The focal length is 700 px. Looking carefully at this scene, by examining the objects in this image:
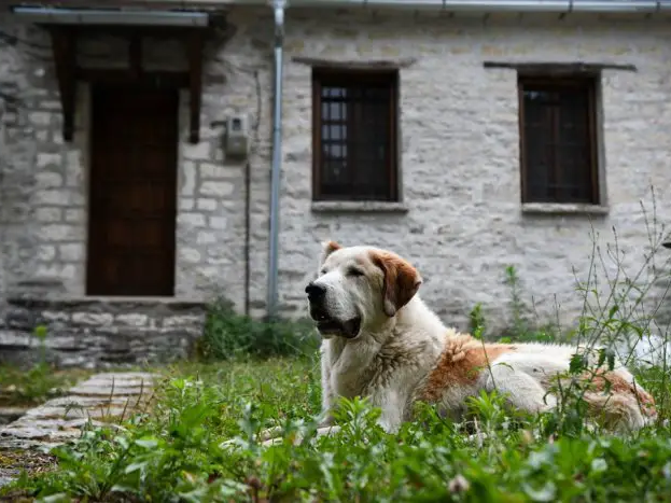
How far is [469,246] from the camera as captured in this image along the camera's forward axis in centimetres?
854

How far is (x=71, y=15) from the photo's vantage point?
7.68m

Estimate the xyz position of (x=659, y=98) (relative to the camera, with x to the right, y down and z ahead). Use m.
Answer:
(4.14, -1.95, 8.84)

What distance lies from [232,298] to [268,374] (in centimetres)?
351

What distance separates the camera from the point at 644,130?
8785 mm

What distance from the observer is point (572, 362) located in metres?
2.19

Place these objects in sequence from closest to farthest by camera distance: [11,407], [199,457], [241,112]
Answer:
[199,457] < [11,407] < [241,112]

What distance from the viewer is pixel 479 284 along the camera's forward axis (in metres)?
8.46

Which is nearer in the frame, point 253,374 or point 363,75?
point 253,374

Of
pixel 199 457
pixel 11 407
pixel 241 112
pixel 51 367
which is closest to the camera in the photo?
pixel 199 457

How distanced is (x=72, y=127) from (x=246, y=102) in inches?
82.1

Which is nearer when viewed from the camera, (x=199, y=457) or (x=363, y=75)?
(x=199, y=457)

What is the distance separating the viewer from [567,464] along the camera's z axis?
59.1 inches

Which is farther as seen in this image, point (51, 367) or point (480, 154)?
point (480, 154)

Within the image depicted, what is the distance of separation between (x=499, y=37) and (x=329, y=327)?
271 inches

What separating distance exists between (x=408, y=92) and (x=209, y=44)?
253cm

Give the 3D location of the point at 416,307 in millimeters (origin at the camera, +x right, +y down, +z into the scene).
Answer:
(391, 271, 3360)

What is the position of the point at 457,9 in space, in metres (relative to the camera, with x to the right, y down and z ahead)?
(1.51, -3.00, 8.59)

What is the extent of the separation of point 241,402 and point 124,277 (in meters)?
6.86

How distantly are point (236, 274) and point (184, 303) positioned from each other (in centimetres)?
81

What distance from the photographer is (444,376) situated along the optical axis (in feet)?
10.0

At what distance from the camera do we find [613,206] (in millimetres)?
8650

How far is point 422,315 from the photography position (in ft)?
10.9
